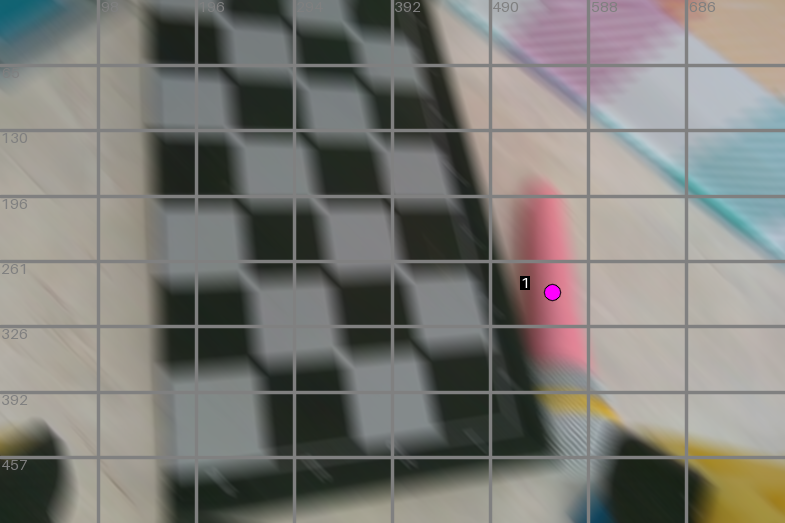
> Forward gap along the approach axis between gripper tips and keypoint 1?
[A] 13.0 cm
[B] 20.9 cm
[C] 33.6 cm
B
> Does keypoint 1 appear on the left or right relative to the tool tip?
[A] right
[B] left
A
